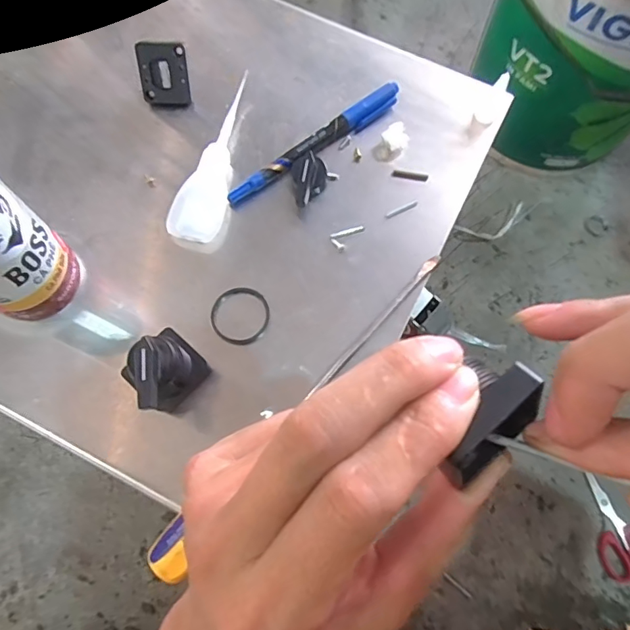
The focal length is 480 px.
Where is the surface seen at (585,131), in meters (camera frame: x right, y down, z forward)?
(0.366, -0.249, 0.655)

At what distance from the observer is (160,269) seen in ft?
0.96

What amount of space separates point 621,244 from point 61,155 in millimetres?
744

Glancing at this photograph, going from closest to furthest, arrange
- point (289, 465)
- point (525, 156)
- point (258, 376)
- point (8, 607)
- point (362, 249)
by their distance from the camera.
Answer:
point (289, 465)
point (258, 376)
point (362, 249)
point (8, 607)
point (525, 156)

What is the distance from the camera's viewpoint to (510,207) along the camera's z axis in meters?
0.73

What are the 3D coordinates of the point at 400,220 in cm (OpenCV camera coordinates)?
(5.5, -6.0, 31.0)

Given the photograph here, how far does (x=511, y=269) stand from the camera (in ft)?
2.31

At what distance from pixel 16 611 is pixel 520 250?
79.4 cm

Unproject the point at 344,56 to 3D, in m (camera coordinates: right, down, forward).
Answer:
(0.022, -0.187, 0.351)

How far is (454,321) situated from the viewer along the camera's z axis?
673mm

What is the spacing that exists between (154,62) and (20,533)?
576 mm

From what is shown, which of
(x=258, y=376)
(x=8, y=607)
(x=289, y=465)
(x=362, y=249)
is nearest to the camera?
(x=289, y=465)

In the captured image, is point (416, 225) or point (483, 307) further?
point (483, 307)

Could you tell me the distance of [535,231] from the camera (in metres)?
0.73

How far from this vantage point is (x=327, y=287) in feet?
0.97

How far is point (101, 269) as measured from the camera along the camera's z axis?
0.30m

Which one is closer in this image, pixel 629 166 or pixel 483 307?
pixel 483 307

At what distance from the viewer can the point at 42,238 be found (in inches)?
9.68

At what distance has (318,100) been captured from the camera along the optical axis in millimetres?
345

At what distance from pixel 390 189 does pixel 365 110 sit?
0.189ft

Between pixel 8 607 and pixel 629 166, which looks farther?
pixel 629 166

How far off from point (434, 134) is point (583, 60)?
1.176 ft

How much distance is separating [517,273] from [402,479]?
0.65 meters
